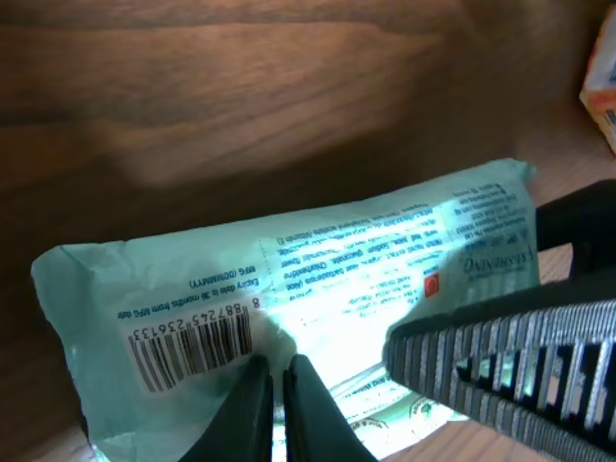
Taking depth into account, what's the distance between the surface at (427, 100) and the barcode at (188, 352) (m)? 0.115 metres
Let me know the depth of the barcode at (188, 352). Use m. 0.081 metres
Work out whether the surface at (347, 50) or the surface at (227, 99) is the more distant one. The surface at (347, 50)
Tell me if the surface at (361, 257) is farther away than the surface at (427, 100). No
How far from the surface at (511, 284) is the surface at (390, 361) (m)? 0.042 metres
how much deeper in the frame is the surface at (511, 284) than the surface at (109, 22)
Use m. 0.037 metres
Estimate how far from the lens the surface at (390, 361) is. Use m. 0.104 metres
